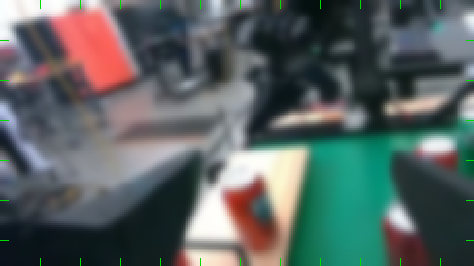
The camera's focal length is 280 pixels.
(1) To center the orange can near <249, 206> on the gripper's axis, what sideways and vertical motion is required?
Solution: 4.3 cm left, 20.9 cm down.
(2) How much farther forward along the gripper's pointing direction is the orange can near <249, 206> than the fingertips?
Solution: 23.6 cm.
